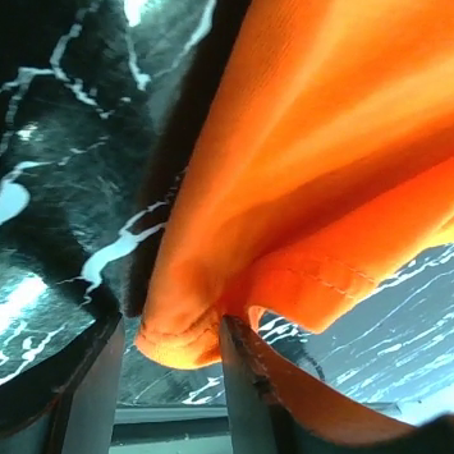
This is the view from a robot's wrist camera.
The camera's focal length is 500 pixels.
Input: The orange cloth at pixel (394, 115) on the left side of the tool? Yes or no?
Output: No
Input: Along the approach axis only, how far from the fingertips to the orange cloth? Measure in mm. Leave out the unit.
Output: 17
